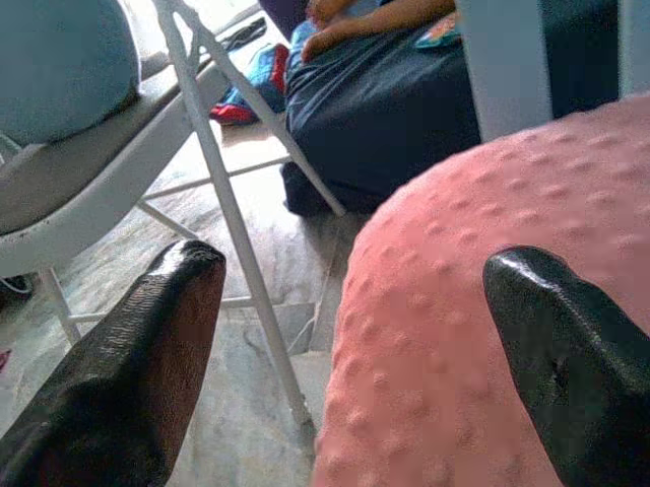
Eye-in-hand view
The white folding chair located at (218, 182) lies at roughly 510 mm from the camera.
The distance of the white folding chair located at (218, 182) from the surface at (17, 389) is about 851 mm.
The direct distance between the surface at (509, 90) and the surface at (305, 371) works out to 521 mm.
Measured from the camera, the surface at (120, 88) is 531 mm away.
